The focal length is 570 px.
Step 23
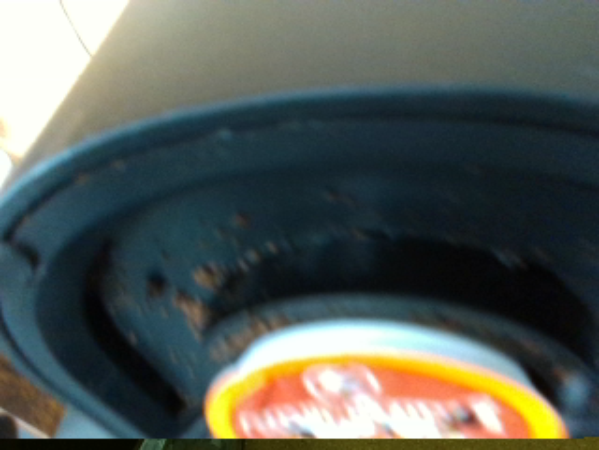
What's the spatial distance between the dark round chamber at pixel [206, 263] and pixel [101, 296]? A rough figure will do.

approx 2 centimetres

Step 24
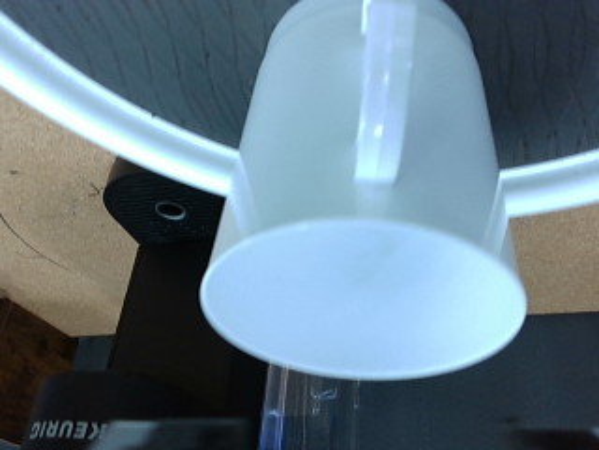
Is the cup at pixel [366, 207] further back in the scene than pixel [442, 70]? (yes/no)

No

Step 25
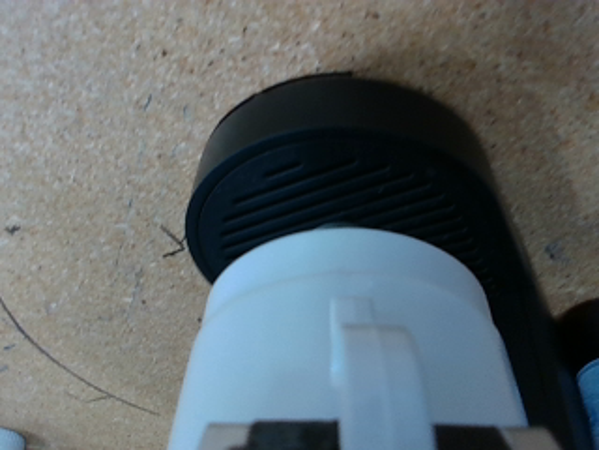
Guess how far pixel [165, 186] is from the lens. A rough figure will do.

That's 24 centimetres.

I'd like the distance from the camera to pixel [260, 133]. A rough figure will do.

I'd say 18 centimetres.

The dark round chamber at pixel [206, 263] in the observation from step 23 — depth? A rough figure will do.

About 8 centimetres from the camera.

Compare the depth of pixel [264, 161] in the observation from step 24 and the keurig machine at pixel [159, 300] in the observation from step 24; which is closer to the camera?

That's pixel [264, 161] in the observation from step 24.

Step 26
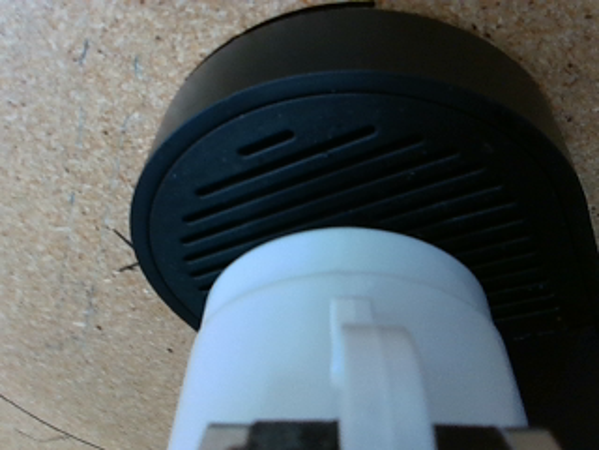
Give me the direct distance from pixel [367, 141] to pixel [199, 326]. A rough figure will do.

Best guess: 9 centimetres.

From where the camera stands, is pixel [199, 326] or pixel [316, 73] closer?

Pixel [316, 73].

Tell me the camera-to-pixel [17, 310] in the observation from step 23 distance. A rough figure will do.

8 centimetres or so.

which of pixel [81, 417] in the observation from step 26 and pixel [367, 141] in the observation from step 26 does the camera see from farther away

That's pixel [81, 417] in the observation from step 26.

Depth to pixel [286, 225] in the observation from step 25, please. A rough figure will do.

Roughly 21 centimetres from the viewpoint.

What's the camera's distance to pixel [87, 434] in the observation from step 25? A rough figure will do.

Roughly 44 centimetres.

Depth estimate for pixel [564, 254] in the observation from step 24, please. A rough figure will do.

Depth: 59 centimetres.

